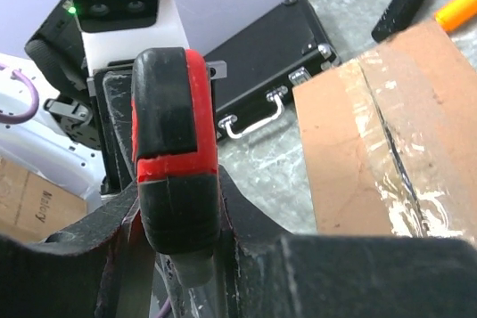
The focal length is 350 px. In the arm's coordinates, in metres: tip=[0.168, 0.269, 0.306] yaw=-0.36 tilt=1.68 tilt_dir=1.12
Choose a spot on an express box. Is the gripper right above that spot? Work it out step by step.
Express box: pixel (361, 149)
Where the gripper would land: (365, 310)
Error right in the picture: about 0.045 m
Error up in the picture: about 0.131 m
Picture right, in the arm's axes = (cos(yaw), sin(yaw)) = (cos(-0.36), sin(-0.36)) = (0.936, -0.352)
Picture up, in the arm's axes = (-sin(yaw), cos(yaw)) = (0.352, 0.936)
Move = error right * picture right + error up * picture up = 0.045 * (0.936, -0.352) + 0.131 * (0.352, 0.936) = (0.088, 0.107) m
Goal = tip + move = (0.168, 0.269) + (0.088, 0.107) = (0.256, 0.376) m
Length of the move = sqrt(0.088^2 + 0.107^2) = 0.139 m
Lined up (within 0.02 m)? 0.139 >= 0.02, so no
